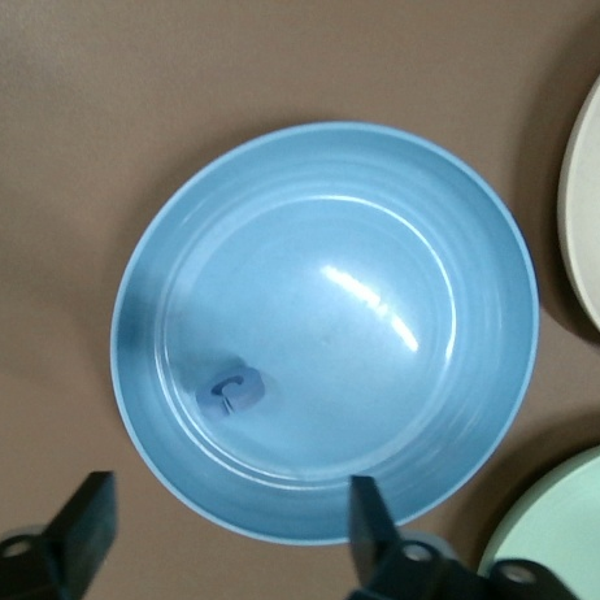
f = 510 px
Prompt: Find the offset of the blue plate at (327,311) from the fingertip point, expressed in the gripper frame. Round it. Answer in a sentence.
Response: To bring the fingertips to the blue plate, the gripper must move 4 centimeters right, 6 centimeters up and 9 centimeters forward.

